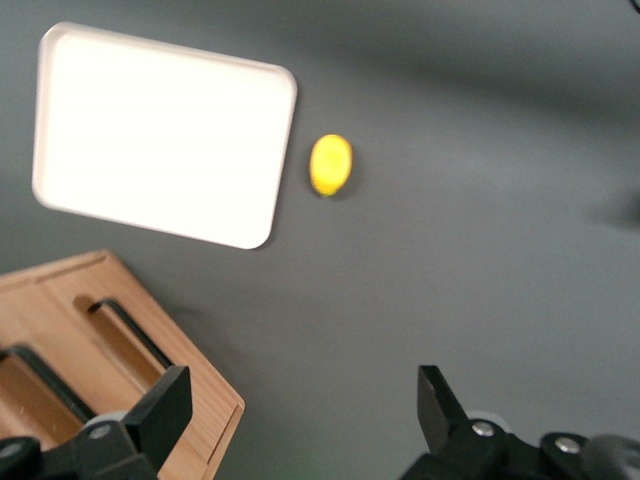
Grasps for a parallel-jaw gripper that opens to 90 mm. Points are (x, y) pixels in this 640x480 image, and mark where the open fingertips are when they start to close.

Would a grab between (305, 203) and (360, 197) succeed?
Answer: No

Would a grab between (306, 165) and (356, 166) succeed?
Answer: Yes

